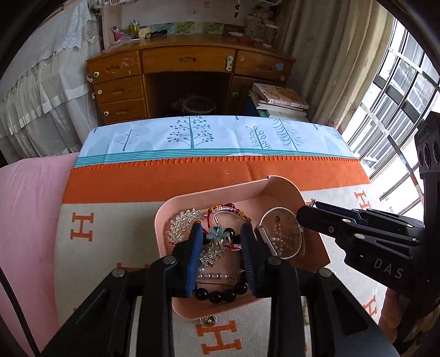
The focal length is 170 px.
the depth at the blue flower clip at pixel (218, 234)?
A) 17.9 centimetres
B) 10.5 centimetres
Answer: A
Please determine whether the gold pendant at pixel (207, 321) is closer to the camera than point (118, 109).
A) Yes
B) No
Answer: A
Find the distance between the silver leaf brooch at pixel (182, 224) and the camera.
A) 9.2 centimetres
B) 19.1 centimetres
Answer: B
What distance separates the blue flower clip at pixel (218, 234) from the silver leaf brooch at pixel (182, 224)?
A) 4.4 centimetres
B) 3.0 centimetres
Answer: A
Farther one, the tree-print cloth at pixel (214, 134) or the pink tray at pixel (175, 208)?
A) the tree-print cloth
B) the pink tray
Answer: A
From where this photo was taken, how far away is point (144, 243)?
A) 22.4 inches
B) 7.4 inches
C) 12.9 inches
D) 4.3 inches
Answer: B
